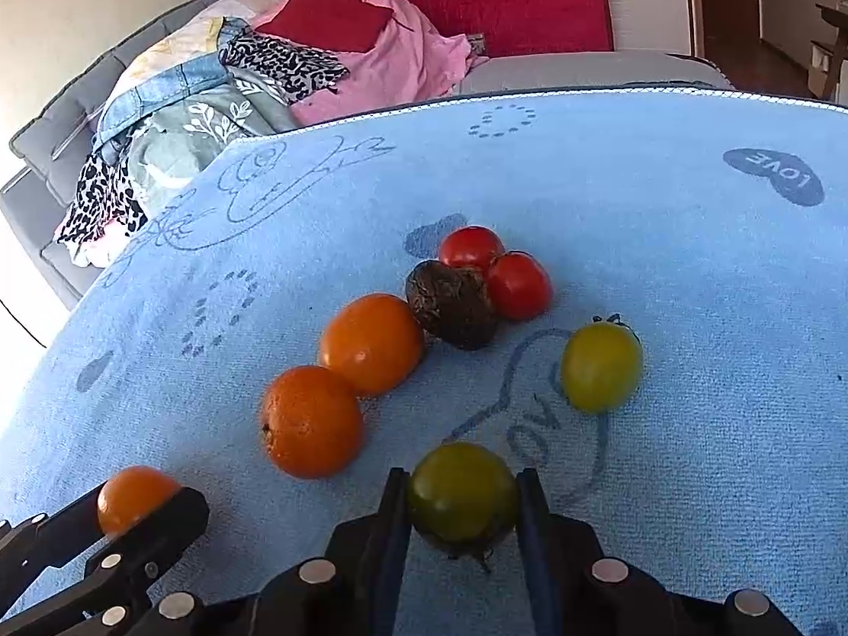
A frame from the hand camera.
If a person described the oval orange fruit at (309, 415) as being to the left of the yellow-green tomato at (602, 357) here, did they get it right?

yes

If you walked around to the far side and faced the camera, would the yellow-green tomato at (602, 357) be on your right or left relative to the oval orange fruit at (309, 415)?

left

